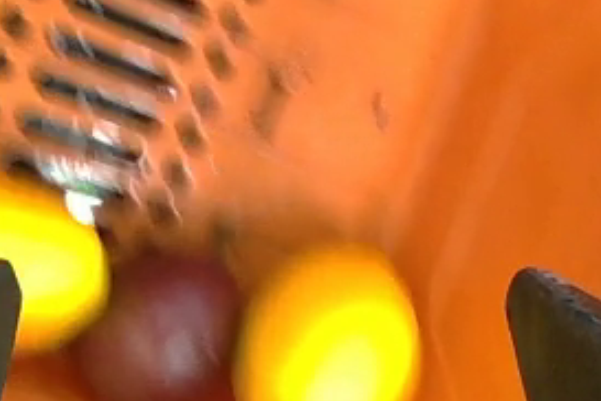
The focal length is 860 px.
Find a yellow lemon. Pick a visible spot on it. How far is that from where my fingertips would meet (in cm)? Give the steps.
Where the fingertips would meet: pixel (263, 291), depth ≈ 14.9 cm
Yellow lemon: pixel (326, 353), depth ≈ 29.9 cm
Ahead = object depth - fingertip depth = 29.9 - 14.9 = 15.0 cm
Right of the fingertips ≈ 2.0 cm
Down from the fingertips ≈ 4.1 cm
Total distance = sqrt(ahead^2 + right^2 + down^2) = sqrt(15.0^2 + 2.0^2 + 4.1^2) = 15.7 cm
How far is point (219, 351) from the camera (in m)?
0.313
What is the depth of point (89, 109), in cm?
32.7
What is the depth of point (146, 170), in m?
0.339
